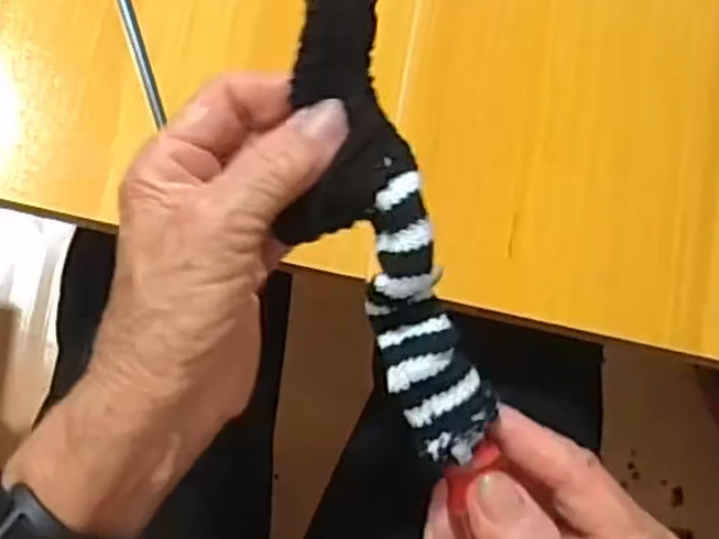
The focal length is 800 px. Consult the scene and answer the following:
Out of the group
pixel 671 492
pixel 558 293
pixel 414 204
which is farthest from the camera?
pixel 671 492

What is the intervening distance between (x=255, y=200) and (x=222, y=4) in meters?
0.191

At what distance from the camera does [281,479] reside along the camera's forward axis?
1.589 feet

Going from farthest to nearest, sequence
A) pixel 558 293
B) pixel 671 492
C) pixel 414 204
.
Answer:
pixel 671 492 > pixel 558 293 > pixel 414 204

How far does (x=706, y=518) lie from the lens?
3.131ft

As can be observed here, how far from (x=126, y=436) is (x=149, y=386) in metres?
0.020

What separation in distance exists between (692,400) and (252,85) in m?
0.815

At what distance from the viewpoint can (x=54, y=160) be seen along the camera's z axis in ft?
1.218

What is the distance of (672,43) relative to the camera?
457 mm

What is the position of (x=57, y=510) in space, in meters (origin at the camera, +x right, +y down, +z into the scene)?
(-0.101, 0.081, 0.248)

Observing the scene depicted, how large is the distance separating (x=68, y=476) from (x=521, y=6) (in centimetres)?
32.4

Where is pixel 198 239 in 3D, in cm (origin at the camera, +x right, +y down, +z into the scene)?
(-5.1, -0.9, 24.5)

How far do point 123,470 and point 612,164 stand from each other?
0.285m

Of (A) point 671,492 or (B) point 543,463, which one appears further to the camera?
(A) point 671,492

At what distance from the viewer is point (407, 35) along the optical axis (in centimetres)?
42.3

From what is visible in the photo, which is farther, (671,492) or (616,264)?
(671,492)

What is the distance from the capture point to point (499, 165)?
0.413m

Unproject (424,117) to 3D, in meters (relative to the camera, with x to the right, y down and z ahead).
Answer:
(0.027, -0.071, 0.414)

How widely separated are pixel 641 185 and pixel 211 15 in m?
0.223

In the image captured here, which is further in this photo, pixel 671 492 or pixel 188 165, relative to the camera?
pixel 671 492

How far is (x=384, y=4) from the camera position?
42.5 cm

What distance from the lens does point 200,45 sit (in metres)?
0.397

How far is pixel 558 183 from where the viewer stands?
41.8 cm
